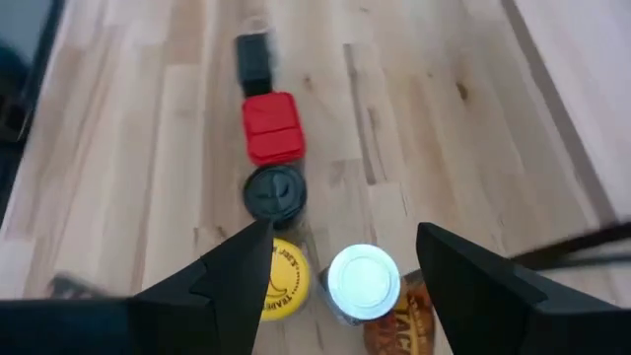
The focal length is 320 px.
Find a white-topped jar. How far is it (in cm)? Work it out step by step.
Position in the image: (364, 281)
Opposite edges: (362, 244), (362, 320)
Apparent size = 320 - 244 = 76 px
Real size: about 4.5 cm
Depth = focal length * real size / apparent size = 320 * 4.5 / 76 = 18.9 cm
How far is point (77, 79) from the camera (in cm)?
37.8
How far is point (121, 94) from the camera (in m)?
0.371
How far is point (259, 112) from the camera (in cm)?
27.0
